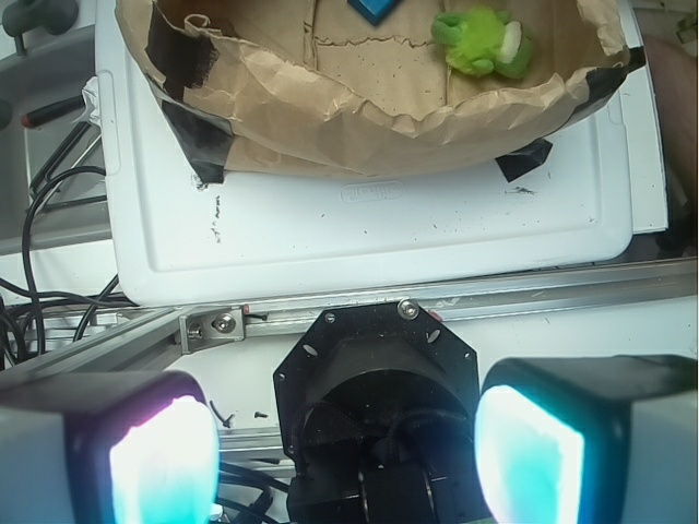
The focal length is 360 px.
I want to know how far the white tray at x=360, y=235 is from the camera. I need it in cm. Roughly is fine.
Answer: 27 centimeters
Less than 60 centimeters between the lens and point x=421, y=42?
Answer: Yes
Estimate the real-world distance between the white tray at x=360, y=235 and point x=374, y=285. I need it in cm. Roughly is fine.
Answer: 4 centimeters
Report the depth value at point x=176, y=283. I need it in cm. Roughly is fine.
Answer: 27 centimeters
Measured from the camera, is point x=358, y=273 farther than point x=346, y=100?
Answer: Yes
Could you estimate how far point x=374, y=285 is from the camera, in cm? Roughly is fine.
Answer: 26 centimeters
Camera-to-point x=435, y=82 range, in cm? Roughly is fine.
Answer: 27 centimeters
Determine the distance from point x=421, y=42 to point x=176, y=283. I need it in cm. Roughly is fine.
Answer: 26 centimeters
